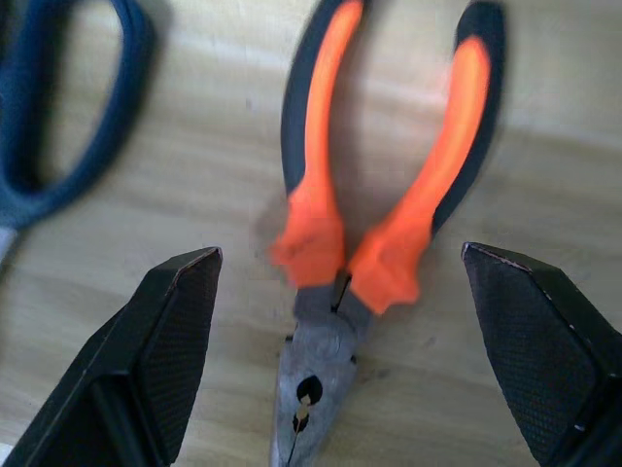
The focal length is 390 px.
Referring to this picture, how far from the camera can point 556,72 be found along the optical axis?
10.9cm

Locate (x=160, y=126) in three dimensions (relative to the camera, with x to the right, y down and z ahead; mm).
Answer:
(-46, -33, 118)

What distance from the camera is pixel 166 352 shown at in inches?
2.63

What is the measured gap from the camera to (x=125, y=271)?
0.123 meters

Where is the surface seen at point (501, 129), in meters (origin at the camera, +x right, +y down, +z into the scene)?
(0.057, -0.030, 0.111)

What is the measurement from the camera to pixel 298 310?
0.353 feet

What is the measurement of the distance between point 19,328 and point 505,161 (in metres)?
0.166

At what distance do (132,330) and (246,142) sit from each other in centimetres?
7.1

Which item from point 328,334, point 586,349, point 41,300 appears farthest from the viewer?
point 41,300

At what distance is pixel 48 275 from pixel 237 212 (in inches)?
2.66

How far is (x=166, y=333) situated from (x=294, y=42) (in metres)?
0.090

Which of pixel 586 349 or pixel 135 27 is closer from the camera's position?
pixel 586 349

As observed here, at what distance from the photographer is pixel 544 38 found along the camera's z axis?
0.356 feet

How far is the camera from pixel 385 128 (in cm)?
11.3

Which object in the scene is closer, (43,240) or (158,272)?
(158,272)

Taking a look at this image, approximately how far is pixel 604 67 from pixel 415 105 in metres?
0.055

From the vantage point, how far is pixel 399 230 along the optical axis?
102mm

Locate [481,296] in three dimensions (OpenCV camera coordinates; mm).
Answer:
(42, 16, 92)

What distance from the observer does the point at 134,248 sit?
12.2 centimetres

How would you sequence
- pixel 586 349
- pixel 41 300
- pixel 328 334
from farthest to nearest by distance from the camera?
pixel 41 300, pixel 328 334, pixel 586 349

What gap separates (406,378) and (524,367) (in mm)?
52

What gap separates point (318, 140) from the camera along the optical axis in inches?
4.02

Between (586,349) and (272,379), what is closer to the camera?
(586,349)
